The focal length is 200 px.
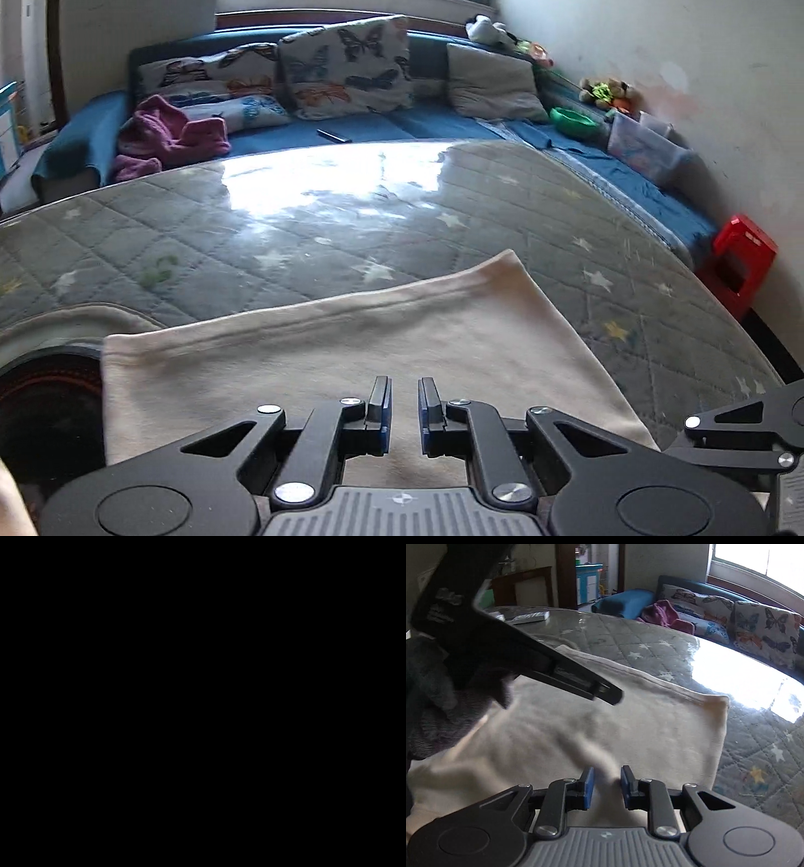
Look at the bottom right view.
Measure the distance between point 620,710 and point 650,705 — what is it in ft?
0.121

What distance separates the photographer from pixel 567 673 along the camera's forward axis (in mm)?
115

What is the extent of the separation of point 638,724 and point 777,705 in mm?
254

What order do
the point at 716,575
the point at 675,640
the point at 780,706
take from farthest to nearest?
the point at 716,575 → the point at 675,640 → the point at 780,706

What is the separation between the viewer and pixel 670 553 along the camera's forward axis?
136.5 centimetres

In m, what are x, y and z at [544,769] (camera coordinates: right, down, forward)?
(-0.053, 0.056, 0.168)

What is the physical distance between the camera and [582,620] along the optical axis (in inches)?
18.63

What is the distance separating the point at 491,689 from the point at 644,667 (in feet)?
0.760

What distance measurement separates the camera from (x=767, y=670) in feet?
1.103

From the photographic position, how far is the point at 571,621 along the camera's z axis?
0.468 meters

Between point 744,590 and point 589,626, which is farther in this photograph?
point 744,590

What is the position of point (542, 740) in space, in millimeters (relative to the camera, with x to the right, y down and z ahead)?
(-62, 34, 193)

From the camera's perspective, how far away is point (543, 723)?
210mm

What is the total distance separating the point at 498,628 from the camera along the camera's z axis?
91 millimetres

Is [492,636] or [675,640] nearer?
[492,636]

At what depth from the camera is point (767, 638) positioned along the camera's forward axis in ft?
3.712

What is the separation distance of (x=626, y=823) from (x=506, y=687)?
12.6 cm

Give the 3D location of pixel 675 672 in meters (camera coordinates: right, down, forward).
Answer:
(0.106, -0.052, 0.296)

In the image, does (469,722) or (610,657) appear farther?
(610,657)

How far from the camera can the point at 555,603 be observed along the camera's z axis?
2.266 meters

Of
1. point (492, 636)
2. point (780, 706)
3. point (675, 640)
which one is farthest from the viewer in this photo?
point (675, 640)

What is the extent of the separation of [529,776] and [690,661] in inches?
11.92

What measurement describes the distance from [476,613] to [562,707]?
156 millimetres
